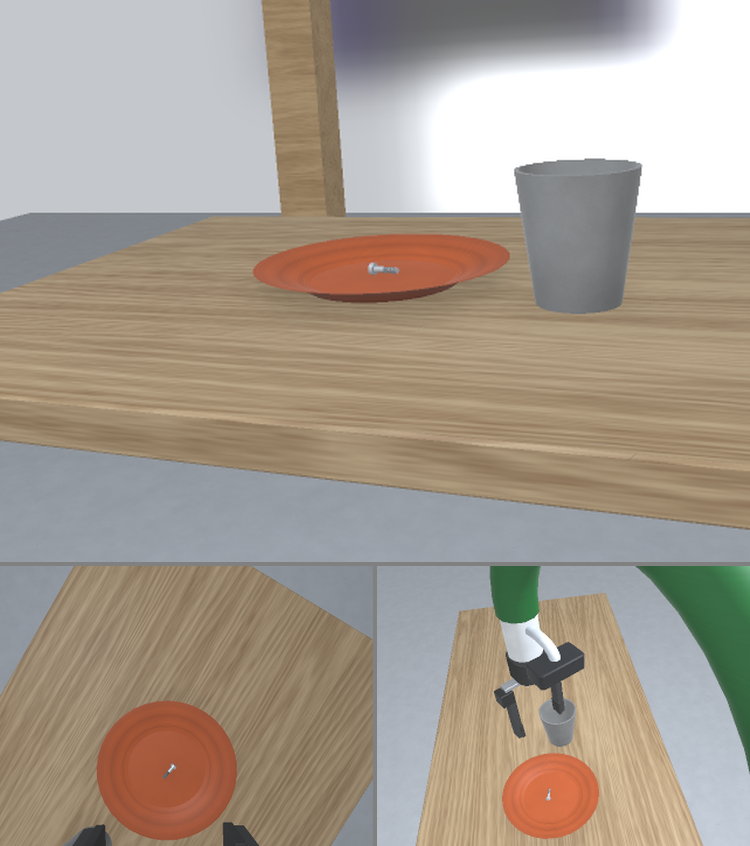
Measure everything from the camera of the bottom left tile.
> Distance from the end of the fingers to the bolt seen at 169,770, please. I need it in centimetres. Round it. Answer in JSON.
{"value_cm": 23}
